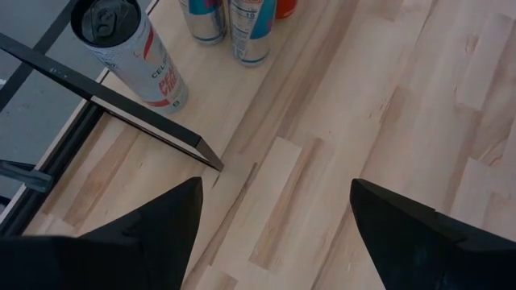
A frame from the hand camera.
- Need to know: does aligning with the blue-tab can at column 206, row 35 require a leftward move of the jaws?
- Yes.
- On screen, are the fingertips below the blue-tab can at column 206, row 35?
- Yes.
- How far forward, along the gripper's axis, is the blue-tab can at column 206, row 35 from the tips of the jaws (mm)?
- 283 millimetres.
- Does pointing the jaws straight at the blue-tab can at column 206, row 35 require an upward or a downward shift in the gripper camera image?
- Up.
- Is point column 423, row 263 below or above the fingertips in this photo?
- Below.
